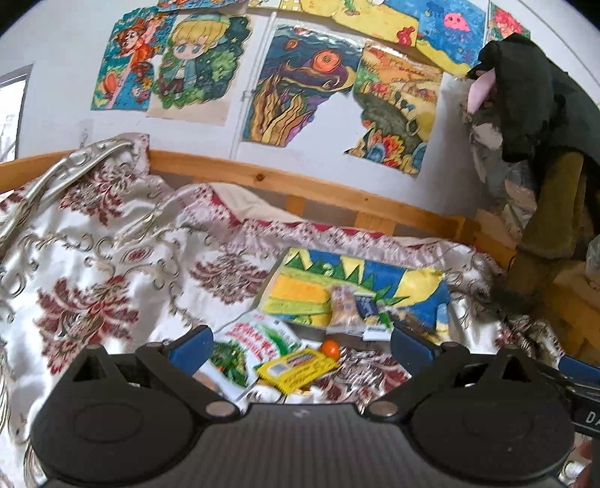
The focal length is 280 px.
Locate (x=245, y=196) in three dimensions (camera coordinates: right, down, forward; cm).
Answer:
(-14.5, -16.4, 68.7)

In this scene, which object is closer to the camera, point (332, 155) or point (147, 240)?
point (147, 240)

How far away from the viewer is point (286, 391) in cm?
28.6

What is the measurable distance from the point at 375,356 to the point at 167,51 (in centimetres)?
94.7

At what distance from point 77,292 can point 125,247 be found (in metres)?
0.176

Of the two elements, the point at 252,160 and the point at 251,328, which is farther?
the point at 252,160

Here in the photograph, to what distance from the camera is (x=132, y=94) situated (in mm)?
622

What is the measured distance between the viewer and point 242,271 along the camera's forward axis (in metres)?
0.565

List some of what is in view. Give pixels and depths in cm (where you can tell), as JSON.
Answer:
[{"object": "clear nut packet", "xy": [345, 308]}, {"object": "painted board", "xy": [300, 285], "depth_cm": 55.5}, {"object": "yellow packet", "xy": [296, 370], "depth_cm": 32.0}, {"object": "wooden bed rail", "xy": [285, 180], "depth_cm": 70.2}, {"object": "small orange ball", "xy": [331, 348], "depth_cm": 38.6}, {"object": "patterned bedspread", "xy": [113, 263], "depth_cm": 40.6}]

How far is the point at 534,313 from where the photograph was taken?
42.1cm

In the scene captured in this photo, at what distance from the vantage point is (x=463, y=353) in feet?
0.274

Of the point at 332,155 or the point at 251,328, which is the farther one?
the point at 332,155

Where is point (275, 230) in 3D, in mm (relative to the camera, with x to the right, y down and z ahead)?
(-65, -71, 658)

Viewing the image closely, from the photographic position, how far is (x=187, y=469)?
3.8 cm

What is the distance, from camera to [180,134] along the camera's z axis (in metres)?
0.691

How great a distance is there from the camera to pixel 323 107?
0.689 m

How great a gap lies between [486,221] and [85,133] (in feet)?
4.361

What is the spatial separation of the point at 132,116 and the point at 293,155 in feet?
1.718
